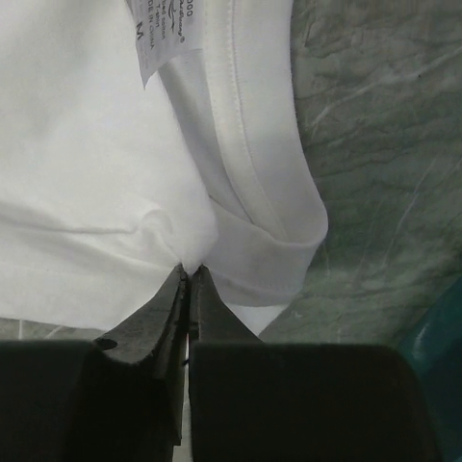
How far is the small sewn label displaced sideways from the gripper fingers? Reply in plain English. 0.6 centimeters to the left to line up with the small sewn label.
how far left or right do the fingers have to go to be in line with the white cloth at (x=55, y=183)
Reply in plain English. I'd say 5.2 centimeters to the left.
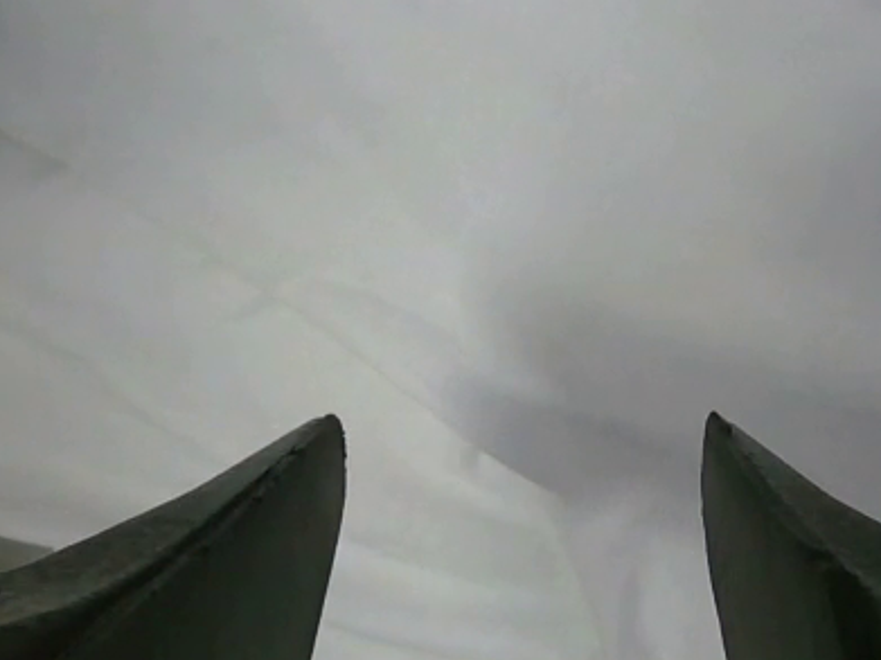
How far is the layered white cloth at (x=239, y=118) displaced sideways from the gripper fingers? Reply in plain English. 6.5 centimeters to the left to line up with the layered white cloth.
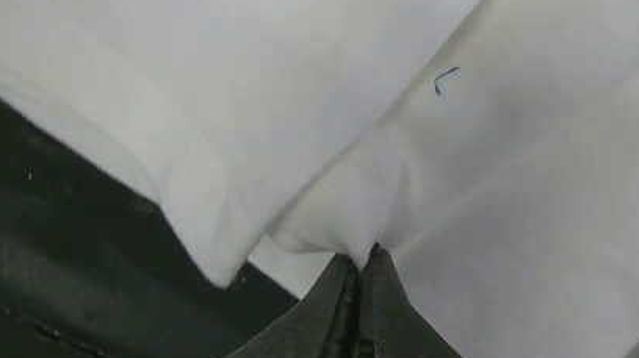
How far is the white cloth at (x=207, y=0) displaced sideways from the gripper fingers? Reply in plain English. 3.5 centimeters to the left to line up with the white cloth at (x=207, y=0).
